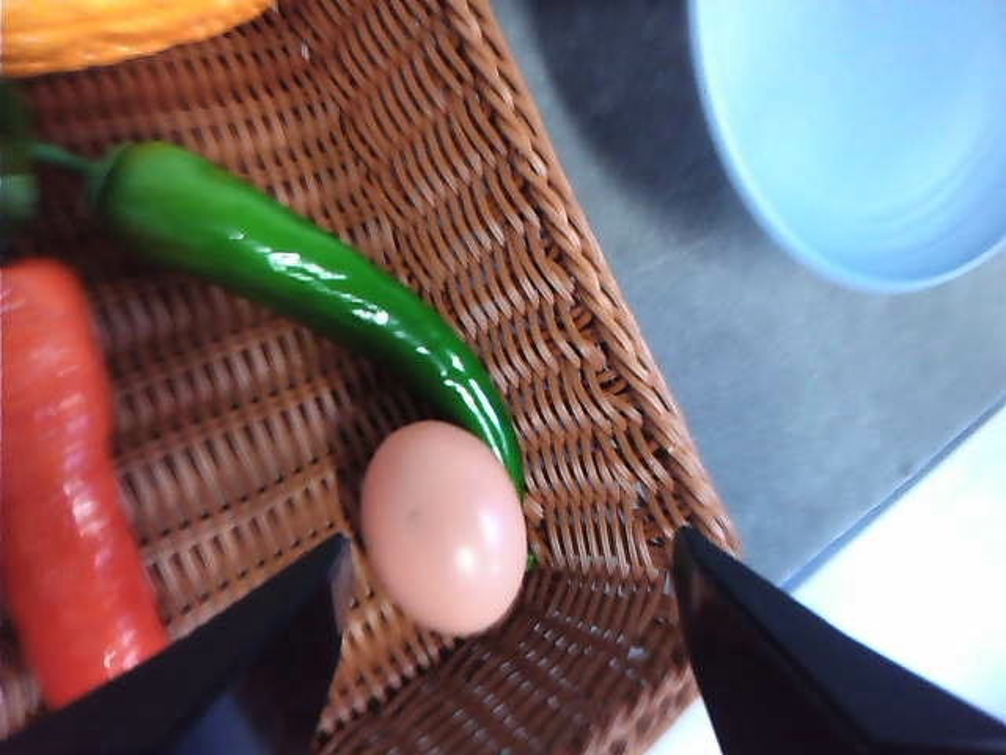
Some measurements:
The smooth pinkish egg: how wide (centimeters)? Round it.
4

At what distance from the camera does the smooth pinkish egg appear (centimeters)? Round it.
18

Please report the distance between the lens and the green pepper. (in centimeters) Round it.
19

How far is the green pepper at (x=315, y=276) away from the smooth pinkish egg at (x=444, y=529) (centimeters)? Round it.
8

